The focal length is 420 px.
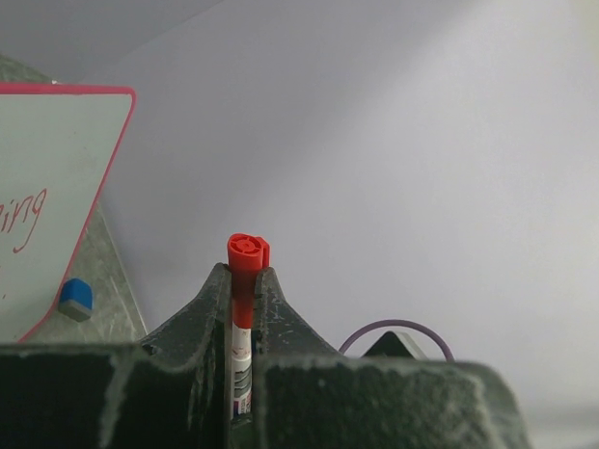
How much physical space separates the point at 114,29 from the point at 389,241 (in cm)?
59.6

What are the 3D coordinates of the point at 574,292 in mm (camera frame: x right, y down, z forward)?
(432, 107, 689)

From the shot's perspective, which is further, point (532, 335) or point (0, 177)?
point (532, 335)

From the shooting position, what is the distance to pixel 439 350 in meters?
0.709

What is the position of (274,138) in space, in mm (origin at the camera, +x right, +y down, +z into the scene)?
(-46, -153, 738)

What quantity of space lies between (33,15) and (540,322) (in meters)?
0.917

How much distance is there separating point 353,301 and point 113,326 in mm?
397

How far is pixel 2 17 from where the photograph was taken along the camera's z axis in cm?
56.2

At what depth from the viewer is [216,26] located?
752mm

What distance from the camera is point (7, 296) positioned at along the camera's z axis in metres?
0.344

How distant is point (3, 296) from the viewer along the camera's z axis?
13.23 inches

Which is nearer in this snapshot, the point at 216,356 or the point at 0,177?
the point at 216,356

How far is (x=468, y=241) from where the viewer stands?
0.702 metres

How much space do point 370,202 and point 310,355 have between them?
2.154 ft

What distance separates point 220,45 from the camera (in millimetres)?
751

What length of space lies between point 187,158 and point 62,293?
328 millimetres

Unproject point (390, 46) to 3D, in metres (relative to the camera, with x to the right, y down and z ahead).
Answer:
(0.151, -0.299, 0.712)

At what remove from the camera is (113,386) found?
32 millimetres

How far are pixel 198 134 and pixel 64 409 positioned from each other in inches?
30.27

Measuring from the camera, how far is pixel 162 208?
0.768 meters

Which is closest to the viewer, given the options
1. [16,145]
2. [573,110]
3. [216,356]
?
[216,356]

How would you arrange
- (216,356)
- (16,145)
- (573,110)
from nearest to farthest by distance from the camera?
(216,356) < (16,145) < (573,110)

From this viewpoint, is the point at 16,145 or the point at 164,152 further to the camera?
the point at 164,152
